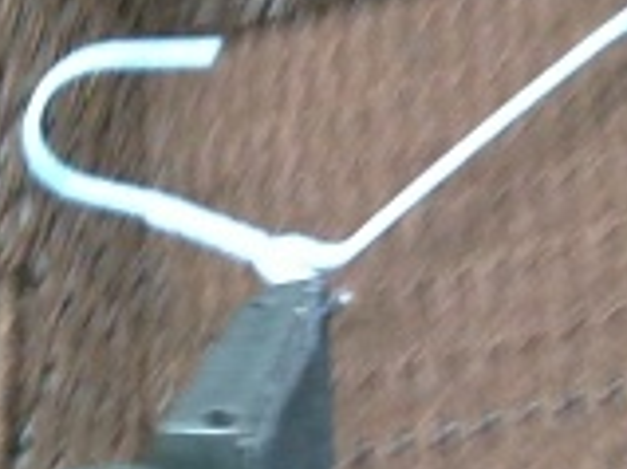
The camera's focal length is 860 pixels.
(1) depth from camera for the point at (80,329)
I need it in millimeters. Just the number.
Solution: 257
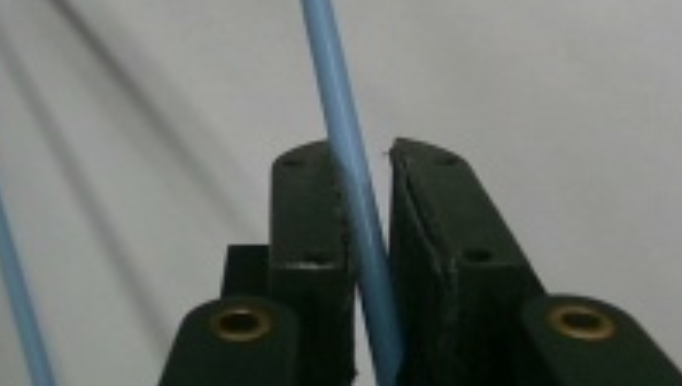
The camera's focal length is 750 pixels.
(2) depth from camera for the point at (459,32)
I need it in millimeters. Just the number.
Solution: 228
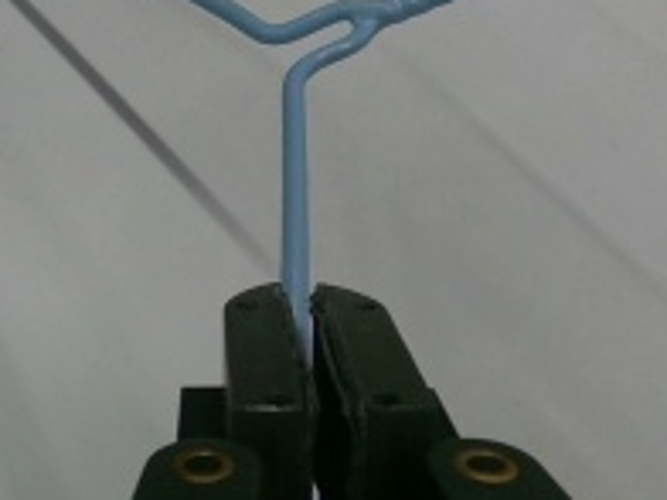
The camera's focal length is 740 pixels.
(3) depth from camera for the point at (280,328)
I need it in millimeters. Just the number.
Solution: 92
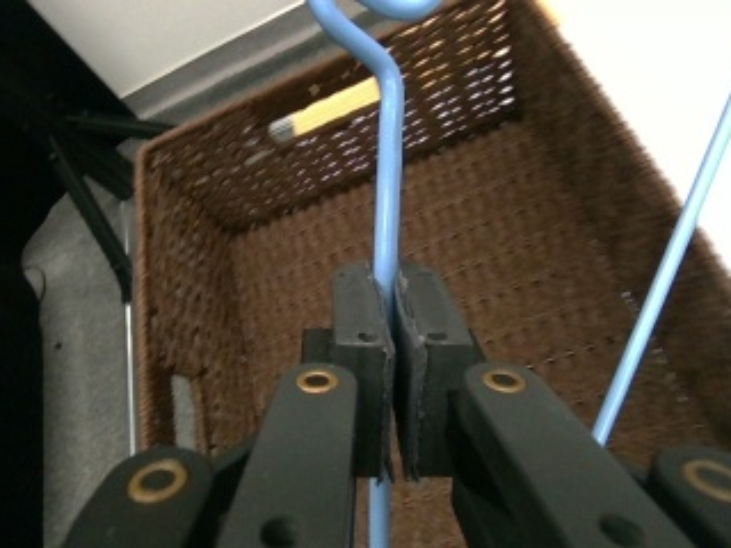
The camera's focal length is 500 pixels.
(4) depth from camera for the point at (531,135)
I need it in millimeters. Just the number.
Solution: 371
